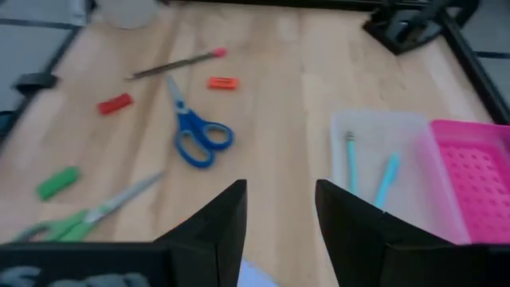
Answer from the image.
Input: Looking down the gripper's axis, how far ahead of the tips is the teal pen located at (x=394, y=162) (millimetres)?
Output: 220 millimeters
Input: How far laterally do the gripper fingers have to travel to be aligned with the teal pen located at (x=394, y=162) (millimetres)?
Output: 175 millimeters to the right
